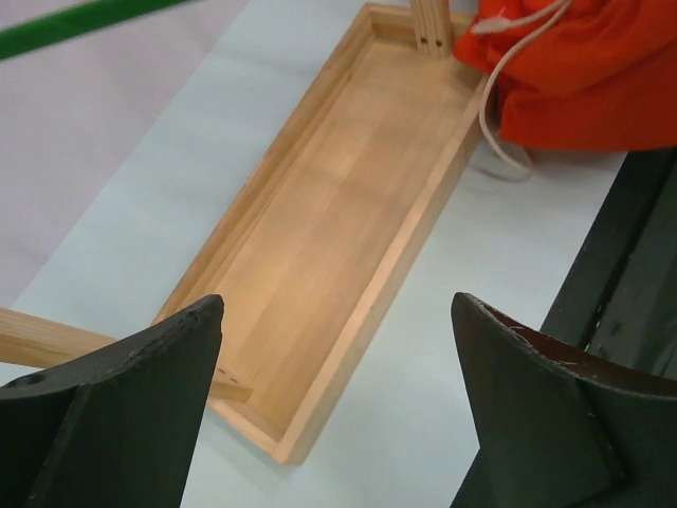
Range to the surface at (583, 225)? (in mm)
433
depth of the surface at (23, 184) relative to the surface at (479, 282), how much more
(in mm)
180
Check which of the surface at (550, 175) and the surface at (159, 417) is farther from the camera.
surface at (550, 175)
Give the depth of the surface at (630, 211) relative to the camera. (in mm)
422
Quick one: depth of the surface at (527, 102)? (in mm)
414
